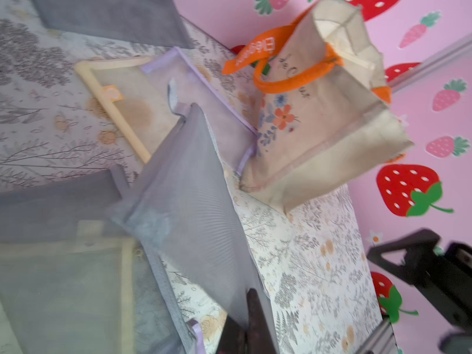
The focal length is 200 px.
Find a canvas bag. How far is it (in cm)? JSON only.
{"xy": [323, 137], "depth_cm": 30.4}
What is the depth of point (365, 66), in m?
0.404
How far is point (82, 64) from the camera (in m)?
0.259
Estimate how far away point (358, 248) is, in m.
0.642
